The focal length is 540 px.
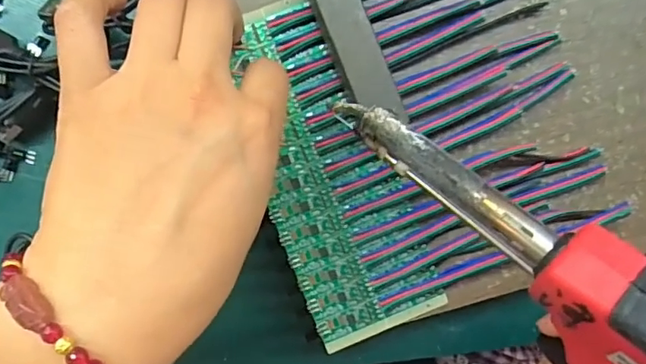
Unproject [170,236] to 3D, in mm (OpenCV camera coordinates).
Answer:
(-47, 17, 164)

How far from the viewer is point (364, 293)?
10.38 inches

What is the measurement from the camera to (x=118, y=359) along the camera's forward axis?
6.14 inches

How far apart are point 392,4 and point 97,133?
0.155 m

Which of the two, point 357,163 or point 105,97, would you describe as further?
point 357,163

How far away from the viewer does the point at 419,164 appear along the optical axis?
0.207 m

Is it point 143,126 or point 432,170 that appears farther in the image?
point 432,170

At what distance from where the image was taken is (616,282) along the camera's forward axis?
0.170 metres

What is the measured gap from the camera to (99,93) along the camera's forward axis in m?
0.176

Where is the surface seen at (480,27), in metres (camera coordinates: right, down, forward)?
(0.077, -0.075, 0.271)

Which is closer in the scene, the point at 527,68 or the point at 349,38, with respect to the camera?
the point at 349,38

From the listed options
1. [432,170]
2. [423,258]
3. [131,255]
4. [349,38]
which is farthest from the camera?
[423,258]

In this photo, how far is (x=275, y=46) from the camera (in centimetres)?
25.8

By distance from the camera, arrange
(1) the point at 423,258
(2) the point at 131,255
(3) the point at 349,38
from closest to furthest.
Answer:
1. (2) the point at 131,255
2. (3) the point at 349,38
3. (1) the point at 423,258

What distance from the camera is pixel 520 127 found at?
27.2cm

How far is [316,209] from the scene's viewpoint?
10.29 inches

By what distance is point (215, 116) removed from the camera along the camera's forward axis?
175 mm

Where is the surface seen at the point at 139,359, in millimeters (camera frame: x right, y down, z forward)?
(-56, 54, 160)

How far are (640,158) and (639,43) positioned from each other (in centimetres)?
5.7

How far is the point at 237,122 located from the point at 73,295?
74 mm

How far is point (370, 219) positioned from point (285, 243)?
0.141 ft

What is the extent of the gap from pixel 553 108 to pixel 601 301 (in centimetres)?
13.1

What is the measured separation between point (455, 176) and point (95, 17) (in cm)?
13.7
